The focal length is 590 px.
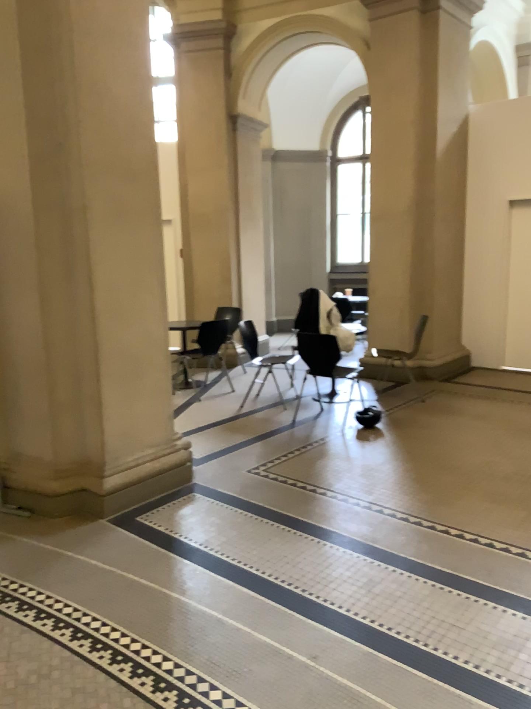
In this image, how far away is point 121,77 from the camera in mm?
3377

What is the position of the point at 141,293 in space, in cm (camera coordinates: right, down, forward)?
(-77, -36, 366)

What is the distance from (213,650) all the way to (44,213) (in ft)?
8.02

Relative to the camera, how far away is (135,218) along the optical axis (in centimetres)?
355

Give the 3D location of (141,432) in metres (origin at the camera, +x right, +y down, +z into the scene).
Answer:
(-0.79, 0.50, 3.75)

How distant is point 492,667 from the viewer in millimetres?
2162

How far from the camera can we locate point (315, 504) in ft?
11.7

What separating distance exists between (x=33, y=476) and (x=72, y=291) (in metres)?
1.14

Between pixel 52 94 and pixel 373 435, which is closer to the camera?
pixel 52 94

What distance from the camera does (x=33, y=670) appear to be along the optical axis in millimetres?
2213

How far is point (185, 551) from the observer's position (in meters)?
3.06

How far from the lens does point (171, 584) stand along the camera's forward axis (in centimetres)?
276

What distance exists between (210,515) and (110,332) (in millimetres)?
1219

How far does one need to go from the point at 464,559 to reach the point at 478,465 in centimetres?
135

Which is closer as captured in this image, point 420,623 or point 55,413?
point 420,623

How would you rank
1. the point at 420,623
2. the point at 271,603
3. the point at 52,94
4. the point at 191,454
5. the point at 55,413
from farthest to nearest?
the point at 191,454, the point at 55,413, the point at 52,94, the point at 271,603, the point at 420,623

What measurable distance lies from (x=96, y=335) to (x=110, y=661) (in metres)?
1.81

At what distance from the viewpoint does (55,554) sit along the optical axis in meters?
3.07

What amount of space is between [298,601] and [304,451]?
6.35 ft

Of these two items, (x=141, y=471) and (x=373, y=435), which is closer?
(x=141, y=471)

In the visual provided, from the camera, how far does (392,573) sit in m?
2.79

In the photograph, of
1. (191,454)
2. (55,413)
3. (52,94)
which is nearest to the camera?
(52,94)

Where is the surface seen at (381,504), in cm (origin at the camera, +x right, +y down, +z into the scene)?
(69, 91, 355)
